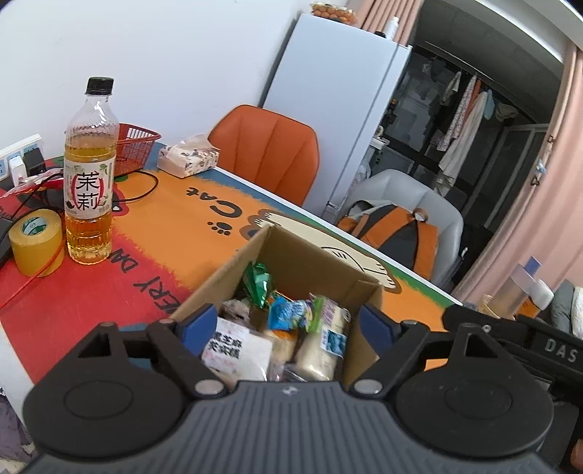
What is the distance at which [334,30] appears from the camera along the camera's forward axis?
3.025 feet

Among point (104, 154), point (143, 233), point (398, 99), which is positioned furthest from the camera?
point (398, 99)

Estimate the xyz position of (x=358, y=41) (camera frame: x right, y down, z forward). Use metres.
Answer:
(0.304, -0.878, 0.915)

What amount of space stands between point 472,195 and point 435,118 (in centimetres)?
105.2

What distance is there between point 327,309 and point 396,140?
10.620ft

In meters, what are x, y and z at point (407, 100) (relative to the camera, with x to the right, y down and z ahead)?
(1.459, -1.758, 2.793)

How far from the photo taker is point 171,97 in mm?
717

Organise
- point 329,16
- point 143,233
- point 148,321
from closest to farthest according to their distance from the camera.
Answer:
point 148,321, point 143,233, point 329,16

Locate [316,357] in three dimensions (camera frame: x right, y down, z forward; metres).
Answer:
(0.025, 0.104, 0.233)

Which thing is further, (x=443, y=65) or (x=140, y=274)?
(x=443, y=65)

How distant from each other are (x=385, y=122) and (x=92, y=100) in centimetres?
318.8

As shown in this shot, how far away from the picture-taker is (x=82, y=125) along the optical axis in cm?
19.6

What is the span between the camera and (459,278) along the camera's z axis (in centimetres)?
164.3

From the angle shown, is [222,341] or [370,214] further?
[370,214]

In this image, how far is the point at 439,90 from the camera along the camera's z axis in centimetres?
219.2

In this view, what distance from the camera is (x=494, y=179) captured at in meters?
2.329

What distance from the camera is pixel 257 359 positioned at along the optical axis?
0.208 m

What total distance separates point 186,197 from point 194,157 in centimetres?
12.5

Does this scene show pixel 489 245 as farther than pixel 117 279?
Yes

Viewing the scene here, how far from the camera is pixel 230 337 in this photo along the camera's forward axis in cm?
20.7

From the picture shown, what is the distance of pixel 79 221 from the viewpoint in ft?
0.794

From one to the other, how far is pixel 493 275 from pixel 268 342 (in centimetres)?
180.3

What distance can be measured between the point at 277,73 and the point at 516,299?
1.243 m
